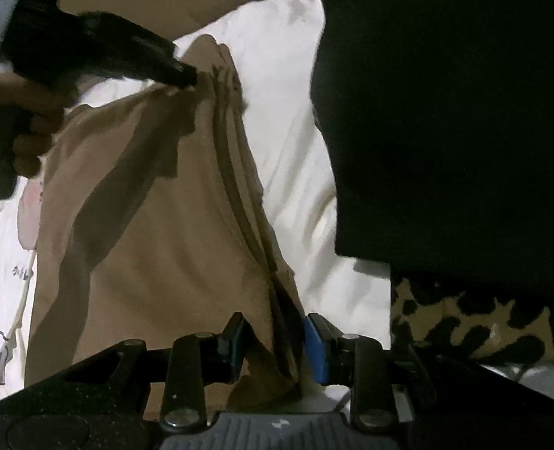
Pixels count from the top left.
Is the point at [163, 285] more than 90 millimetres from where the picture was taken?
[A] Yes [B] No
A
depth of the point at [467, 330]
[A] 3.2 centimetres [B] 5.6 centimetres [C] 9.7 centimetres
C
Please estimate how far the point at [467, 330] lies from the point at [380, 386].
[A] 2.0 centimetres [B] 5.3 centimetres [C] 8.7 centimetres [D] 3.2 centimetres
B
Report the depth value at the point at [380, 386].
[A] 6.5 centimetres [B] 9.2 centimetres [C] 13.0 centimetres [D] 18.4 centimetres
A
